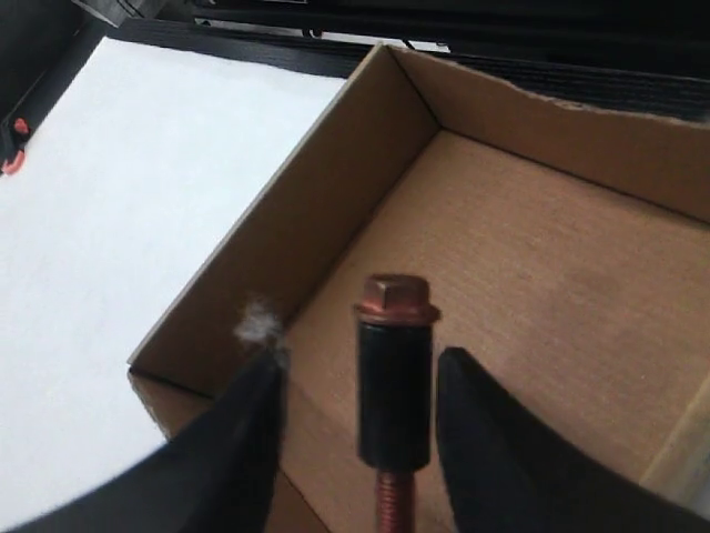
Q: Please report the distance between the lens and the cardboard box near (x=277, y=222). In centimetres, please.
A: From where the picture was taken, the cardboard box near (x=277, y=222) is about 20.3 centimetres away.
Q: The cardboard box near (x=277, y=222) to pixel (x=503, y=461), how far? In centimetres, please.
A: distance from the cardboard box near (x=277, y=222) to pixel (x=503, y=461) is roughly 13.9 centimetres
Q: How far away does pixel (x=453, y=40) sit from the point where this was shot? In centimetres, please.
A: The camera sees pixel (x=453, y=40) at a depth of 27.7 centimetres.
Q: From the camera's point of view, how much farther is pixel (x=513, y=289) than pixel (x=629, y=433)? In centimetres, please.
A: From the camera, pixel (x=513, y=289) is more distant than pixel (x=629, y=433) by 3.6 centimetres.
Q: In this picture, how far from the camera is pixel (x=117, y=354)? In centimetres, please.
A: The z-distance from the camera to pixel (x=117, y=354) is 27.7 centimetres.
